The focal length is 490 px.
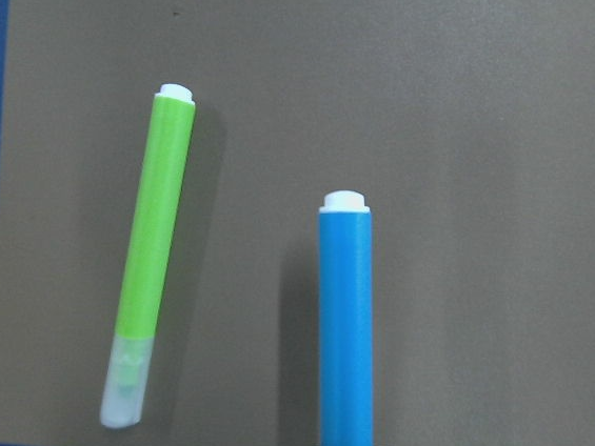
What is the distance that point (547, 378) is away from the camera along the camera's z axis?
0.661 ft

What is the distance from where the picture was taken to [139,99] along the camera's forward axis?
0.682 feet

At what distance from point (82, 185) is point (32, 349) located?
0.074 metres

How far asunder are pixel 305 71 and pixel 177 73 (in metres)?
0.055

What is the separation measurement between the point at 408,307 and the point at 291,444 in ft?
0.249

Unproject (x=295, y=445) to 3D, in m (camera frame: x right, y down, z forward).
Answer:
(-0.001, 0.094, 0.207)

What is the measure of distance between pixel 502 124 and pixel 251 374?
0.488 ft

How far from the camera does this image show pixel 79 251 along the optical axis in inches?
8.30

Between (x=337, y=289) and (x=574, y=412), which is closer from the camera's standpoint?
(x=337, y=289)

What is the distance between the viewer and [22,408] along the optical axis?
211 mm

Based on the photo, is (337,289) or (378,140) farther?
(378,140)

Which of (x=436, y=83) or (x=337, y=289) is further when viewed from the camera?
(x=436, y=83)

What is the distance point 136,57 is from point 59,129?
46 millimetres

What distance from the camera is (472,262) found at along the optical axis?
0.661ft

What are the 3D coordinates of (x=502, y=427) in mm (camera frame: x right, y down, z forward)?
(86, 86, 203)

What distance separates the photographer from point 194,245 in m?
0.208

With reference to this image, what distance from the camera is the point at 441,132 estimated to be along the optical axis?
0.201 meters

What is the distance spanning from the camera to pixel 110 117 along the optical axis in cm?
20.9

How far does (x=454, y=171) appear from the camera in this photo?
0.201 metres

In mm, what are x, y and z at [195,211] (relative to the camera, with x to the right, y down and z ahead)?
(-44, -5, 208)

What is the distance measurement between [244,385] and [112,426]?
0.188ft
